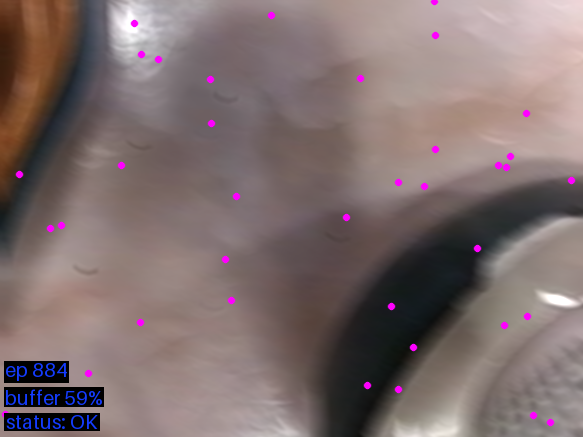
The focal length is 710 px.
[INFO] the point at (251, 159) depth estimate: 14.7 cm
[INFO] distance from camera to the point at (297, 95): 14.6 cm
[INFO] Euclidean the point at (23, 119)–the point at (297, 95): 6.5 cm
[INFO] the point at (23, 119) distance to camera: 9.5 cm
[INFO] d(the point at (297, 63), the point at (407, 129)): 2.8 cm
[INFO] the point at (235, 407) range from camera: 15.7 cm
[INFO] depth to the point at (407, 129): 15.1 cm
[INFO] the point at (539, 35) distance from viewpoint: 15.1 cm
